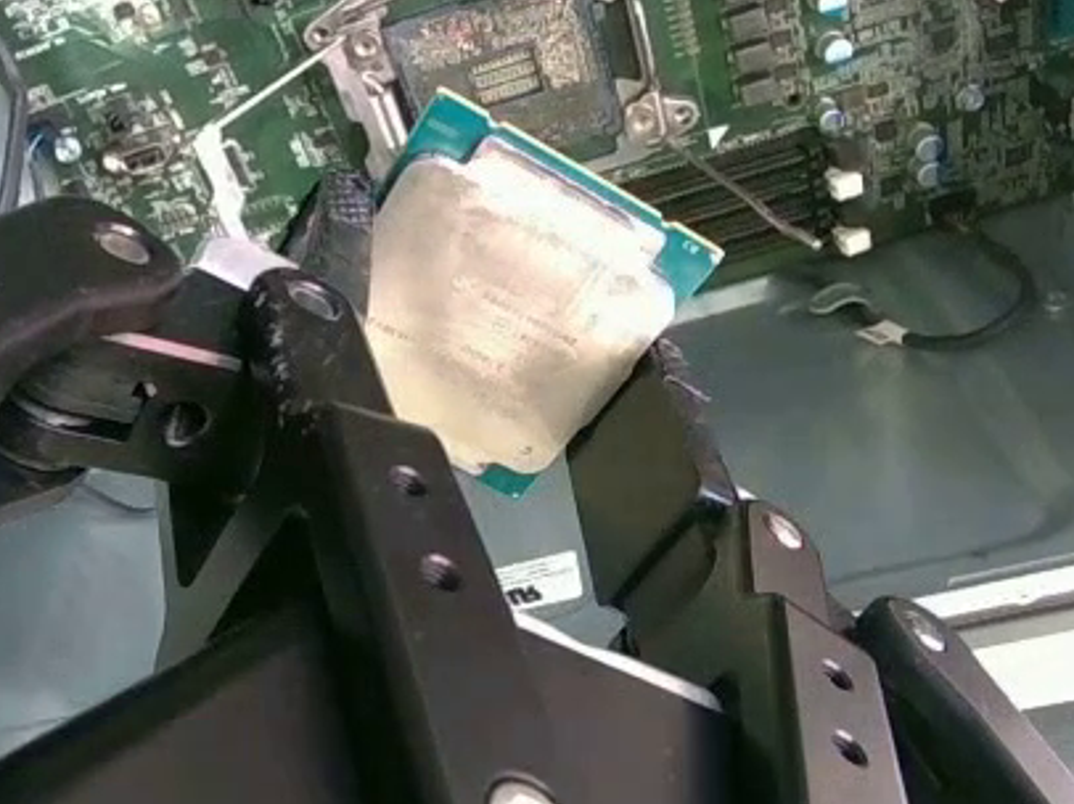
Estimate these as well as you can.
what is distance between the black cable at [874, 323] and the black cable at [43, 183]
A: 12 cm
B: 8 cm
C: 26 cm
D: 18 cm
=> C
